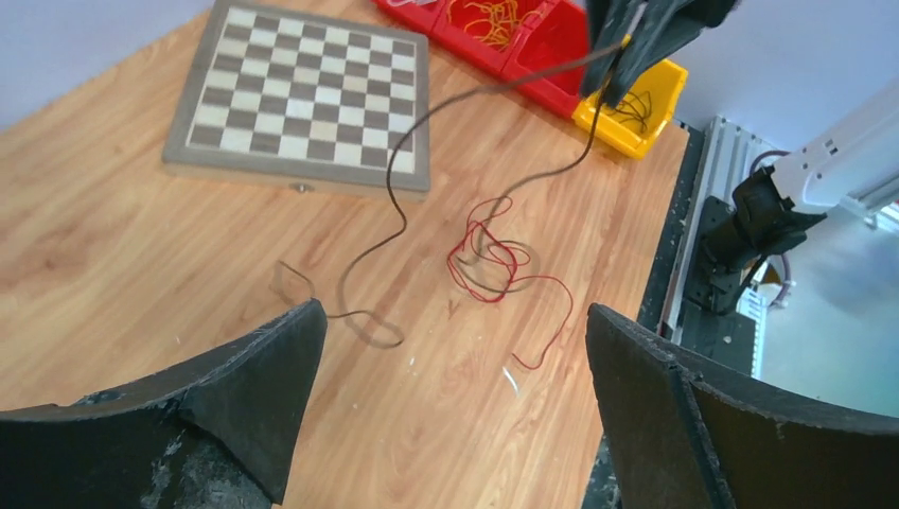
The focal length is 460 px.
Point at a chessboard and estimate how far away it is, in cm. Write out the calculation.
Pixel: (304, 101)
Edges: (185, 85), (421, 115)
Apparent size = sqrt((421 - 185)^2 + (115 - 85)^2) = 238 px
Physical size ≈ 28.0 cm
Distance = focal length * physical size / apparent size = 460 * 28.0 / 238 = 54.1 cm
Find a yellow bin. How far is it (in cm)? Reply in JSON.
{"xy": [632, 135], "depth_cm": 65.3}
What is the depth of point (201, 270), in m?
0.457
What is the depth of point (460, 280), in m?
0.525
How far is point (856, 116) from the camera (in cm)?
43.9
